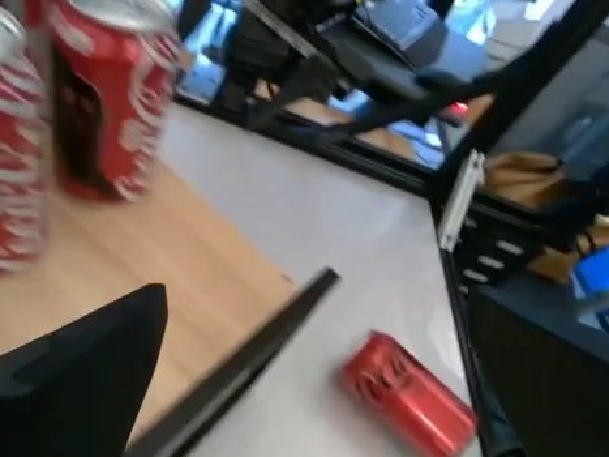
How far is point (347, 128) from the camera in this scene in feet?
2.154

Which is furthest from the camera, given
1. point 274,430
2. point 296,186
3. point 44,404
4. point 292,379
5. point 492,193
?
point 492,193

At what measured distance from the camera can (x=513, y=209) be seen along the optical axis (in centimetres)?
76.1

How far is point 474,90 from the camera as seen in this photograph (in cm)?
59.9

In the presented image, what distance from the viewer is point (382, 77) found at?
32.62 inches

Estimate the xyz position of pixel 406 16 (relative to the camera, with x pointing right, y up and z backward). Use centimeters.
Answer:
(24.2, 51.2, -104.5)

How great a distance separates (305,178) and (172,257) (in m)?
0.389

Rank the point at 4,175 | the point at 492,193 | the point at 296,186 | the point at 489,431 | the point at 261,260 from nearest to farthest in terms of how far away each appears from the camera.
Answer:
the point at 4,175, the point at 261,260, the point at 489,431, the point at 296,186, the point at 492,193

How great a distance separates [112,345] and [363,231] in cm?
53.3

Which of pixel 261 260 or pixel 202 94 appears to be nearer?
pixel 261 260

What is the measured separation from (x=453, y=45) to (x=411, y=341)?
88.2cm

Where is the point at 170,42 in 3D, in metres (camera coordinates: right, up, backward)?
(-0.068, 0.094, -0.209)

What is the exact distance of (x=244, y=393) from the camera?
370 millimetres

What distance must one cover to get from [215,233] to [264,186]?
295 millimetres

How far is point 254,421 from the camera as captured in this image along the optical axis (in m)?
0.363

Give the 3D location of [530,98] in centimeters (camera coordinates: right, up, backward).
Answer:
(29.6, 17.1, -58.7)

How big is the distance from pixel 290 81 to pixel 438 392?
29.3 centimetres

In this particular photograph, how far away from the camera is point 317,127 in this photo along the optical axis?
69.0 centimetres

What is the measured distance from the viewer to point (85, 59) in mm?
187

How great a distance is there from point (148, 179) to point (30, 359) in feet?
0.725

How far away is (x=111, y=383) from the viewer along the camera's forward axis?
0.077 m

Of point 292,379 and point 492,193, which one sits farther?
point 492,193
